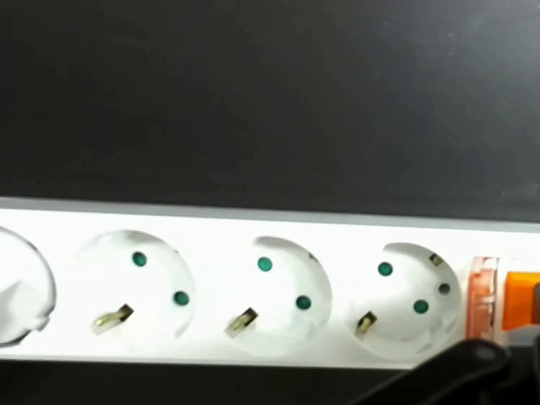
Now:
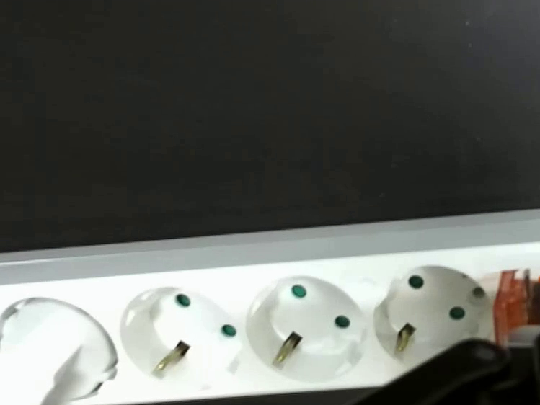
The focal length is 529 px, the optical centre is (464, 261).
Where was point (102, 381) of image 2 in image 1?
[30, 329]
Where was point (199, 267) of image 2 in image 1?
[172, 215]
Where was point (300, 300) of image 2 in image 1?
[264, 274]
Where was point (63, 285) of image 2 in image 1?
[16, 214]
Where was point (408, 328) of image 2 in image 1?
[370, 317]
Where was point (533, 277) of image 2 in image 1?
[501, 272]
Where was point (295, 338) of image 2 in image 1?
[251, 314]
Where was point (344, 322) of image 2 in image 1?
[306, 303]
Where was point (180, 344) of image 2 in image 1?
[124, 307]
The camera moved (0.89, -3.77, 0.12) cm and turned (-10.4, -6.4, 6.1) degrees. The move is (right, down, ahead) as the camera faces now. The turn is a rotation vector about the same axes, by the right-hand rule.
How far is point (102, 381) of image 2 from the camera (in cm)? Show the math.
In image 1: (30, 329)
Lens distortion: small
Corrected for the turn = (30, 329) rotated by (10.4, 6.4, -6.1) degrees = (129, 270)
Shift in y = 270 - 381 = -111 px
Pixels from centre = 270 - 261 = 9 px
Depth = (focal length * move down - pixels from centre * move ahead) / shift = (529 * (-3.77) - 9 * 0.12) / (-111) = (-1994.33 - 1.08) / (-111) = -1995.41 / (-111) = 18.0 cm
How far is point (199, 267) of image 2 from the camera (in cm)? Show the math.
In image 1: (172, 215)
Lens distortion: small
Corrected for the turn = (172, 215) rotated by (10.4, 6.4, -6.1) degrees = (230, 149)
Shift in y = 149 - 267 = -118 px
Pixels from centre = 149 - 261 = -112 px
Depth = (focal length * move down - pixels from centre * move ahead) / shift = (529 * (-3.77) - (-112) * 0.12) / (-118) = (-1994.33 - (-13.44)) / (-118) = -1980.89 / (-118) = 16.8 cm
